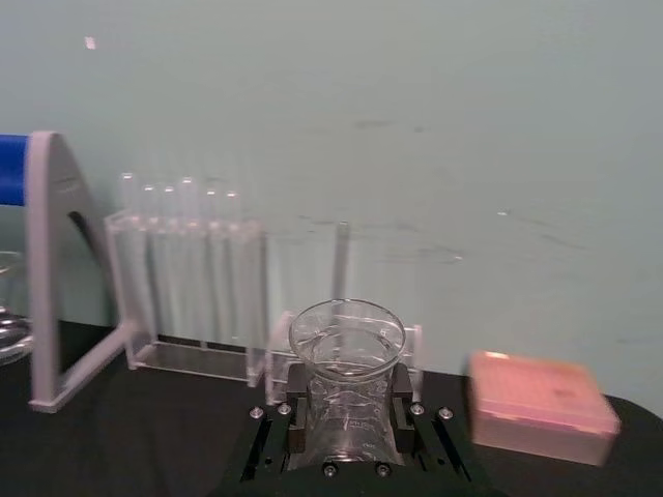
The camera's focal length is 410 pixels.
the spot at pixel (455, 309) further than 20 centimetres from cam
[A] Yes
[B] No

[A] Yes

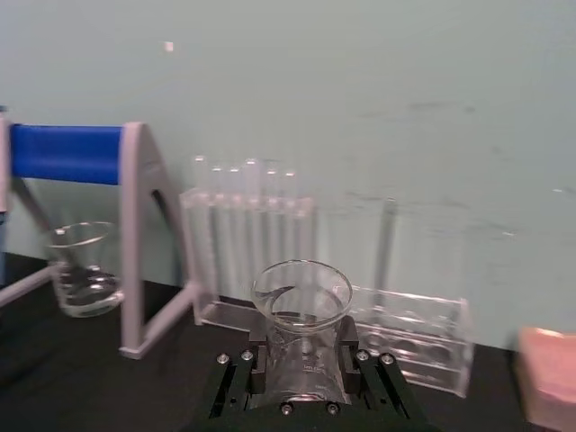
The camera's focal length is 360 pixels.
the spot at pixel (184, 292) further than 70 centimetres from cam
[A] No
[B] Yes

[A] No

